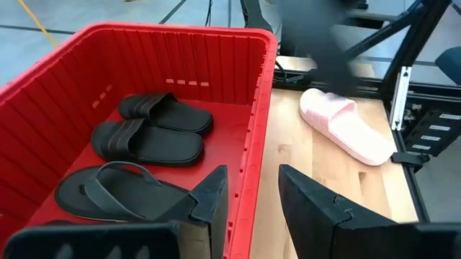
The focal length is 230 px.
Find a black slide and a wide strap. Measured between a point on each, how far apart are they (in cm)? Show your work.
Black slide: at (173, 115), depth ≈ 56.5 cm
Wide strap: at (140, 110), depth ≈ 54.7 cm
Difference in the image plane ≈ 7.6 cm
Depth difference = 56.5 − 54.7 = 1.8 cm
Total distance = √(difference in the image plane² + depth difference²) = √(7.6² + 1.8²) = 7.8 cm
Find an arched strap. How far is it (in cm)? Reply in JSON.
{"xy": [104, 201], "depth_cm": 40.6}
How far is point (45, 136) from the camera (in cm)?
44.8
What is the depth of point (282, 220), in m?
0.42
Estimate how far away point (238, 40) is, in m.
0.50
